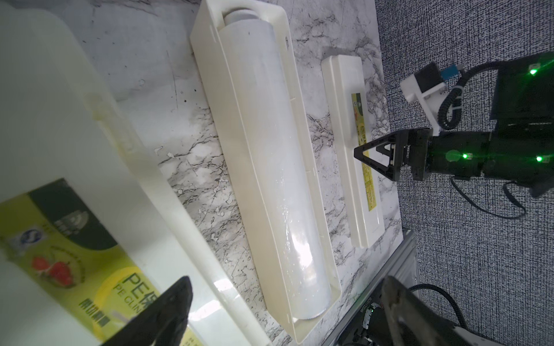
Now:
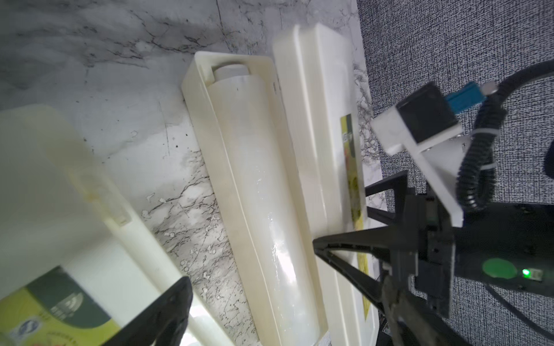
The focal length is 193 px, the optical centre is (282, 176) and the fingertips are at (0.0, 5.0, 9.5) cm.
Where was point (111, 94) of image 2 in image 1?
[118, 38]
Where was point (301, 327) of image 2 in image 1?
[311, 292]
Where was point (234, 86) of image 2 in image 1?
[245, 29]
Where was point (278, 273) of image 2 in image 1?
[288, 234]
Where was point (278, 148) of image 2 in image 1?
[290, 105]
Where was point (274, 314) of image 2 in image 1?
[284, 278]
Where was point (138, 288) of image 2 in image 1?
[145, 219]
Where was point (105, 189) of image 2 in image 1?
[111, 111]
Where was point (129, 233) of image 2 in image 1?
[135, 161]
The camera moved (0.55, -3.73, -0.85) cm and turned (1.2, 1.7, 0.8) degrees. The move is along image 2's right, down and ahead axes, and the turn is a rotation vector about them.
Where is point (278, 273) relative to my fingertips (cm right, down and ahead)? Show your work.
In image 1: (288, 234)
Lens distortion: small, but non-square pixels can throw off triangulation
Depth: about 20.8 cm
Right of the camera: about -0.5 cm
Down from the camera: about 9.8 cm
From the fingertips = (right, down, depth) - fingertips = (-0.5, 9.8, 20.8) - (0.0, 5.0, 9.5) = (-0.5, 4.8, 11.3) cm
Between the fingers? no
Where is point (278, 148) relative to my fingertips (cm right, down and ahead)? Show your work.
In image 1: (290, 105)
Lens distortion: small
With the camera's turn undone = (290, 105) rotated by (-1.2, -1.7, -0.8) degrees = (283, 110)
Parallax in y = 110 - 148 = -38 px
Pixels from centre = 110 - 176 = -66 px
Depth = (focal length * move down - pixels from centre * move ahead) / parallax = (193 * (-3.73) - (-66) * (-0.85)) / (-38) = (-719.89 - 56.1) / (-38) = -775.99 / (-38) = 20.4 cm
Right of the camera: about -0.4 cm
Down from the camera: about -2.7 cm
From the fingertips = (right, down, depth) - fingertips = (-0.4, -2.7, 20.4) - (0.0, 5.0, 9.5) = (-0.4, -7.7, 10.9) cm
Between the fingers? no
